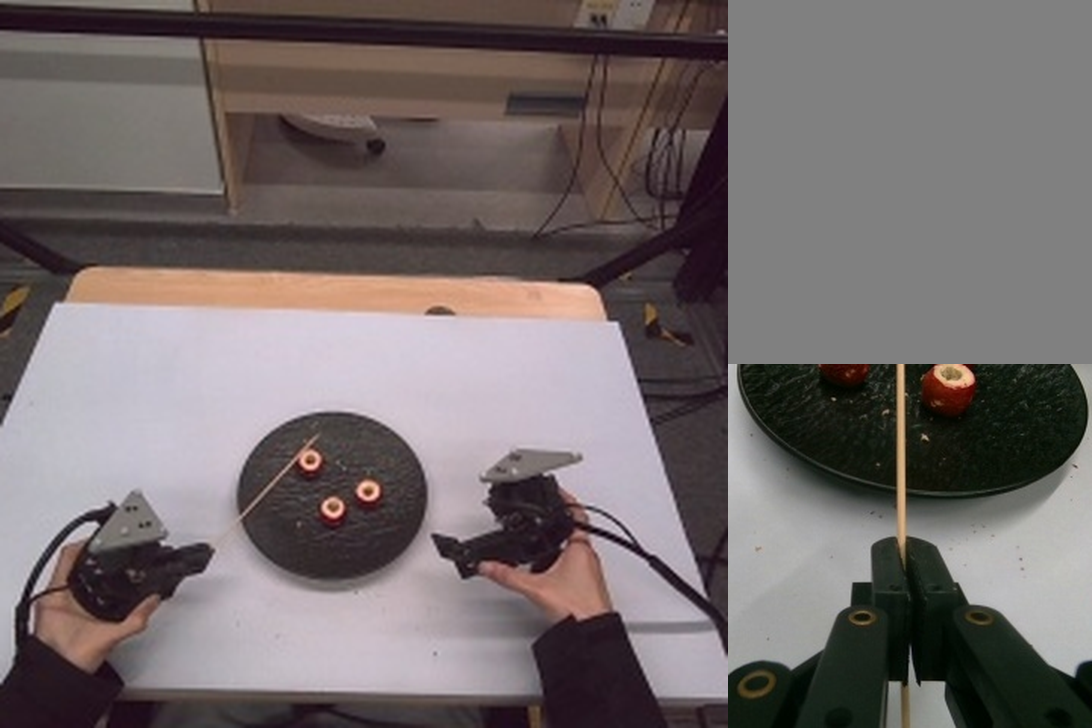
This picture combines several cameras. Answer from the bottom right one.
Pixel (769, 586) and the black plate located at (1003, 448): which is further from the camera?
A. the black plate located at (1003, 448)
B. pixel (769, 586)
A

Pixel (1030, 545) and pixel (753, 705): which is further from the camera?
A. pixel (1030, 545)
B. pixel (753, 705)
A

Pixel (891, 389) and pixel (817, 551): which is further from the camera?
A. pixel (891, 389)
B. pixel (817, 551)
A

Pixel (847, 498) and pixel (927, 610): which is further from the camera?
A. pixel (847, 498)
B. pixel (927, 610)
A

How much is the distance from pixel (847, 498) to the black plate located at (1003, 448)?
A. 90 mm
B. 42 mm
A

